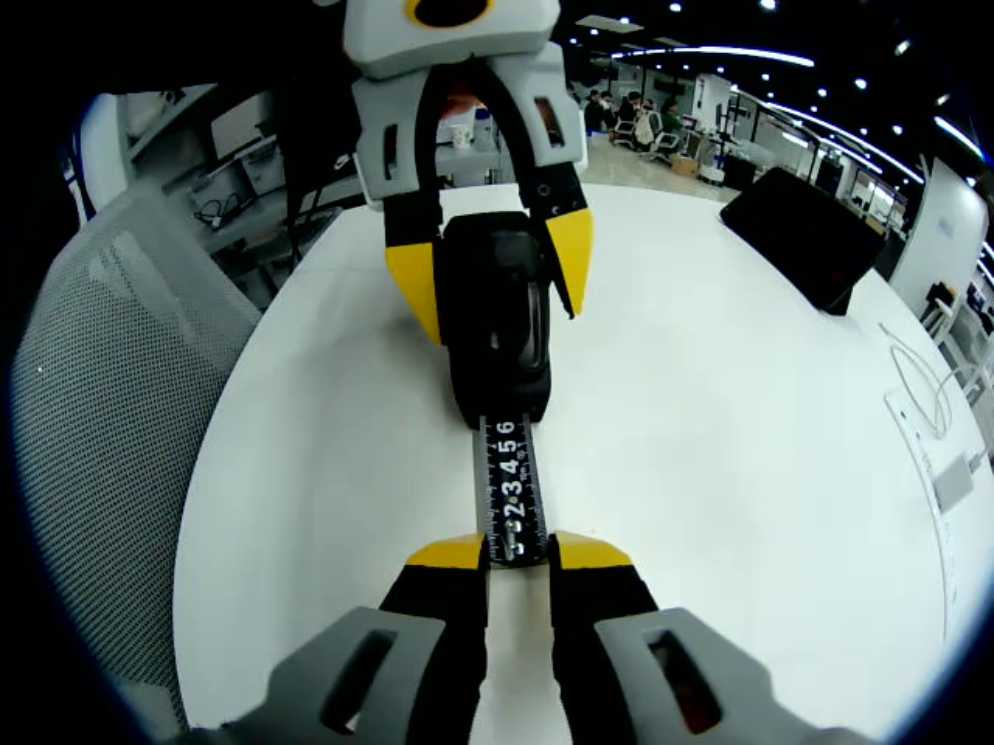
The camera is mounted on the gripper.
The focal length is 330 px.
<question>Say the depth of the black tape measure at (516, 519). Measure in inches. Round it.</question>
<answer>5in or so.</answer>
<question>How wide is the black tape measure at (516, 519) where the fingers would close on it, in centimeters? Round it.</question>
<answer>I'd say 2cm.</answer>
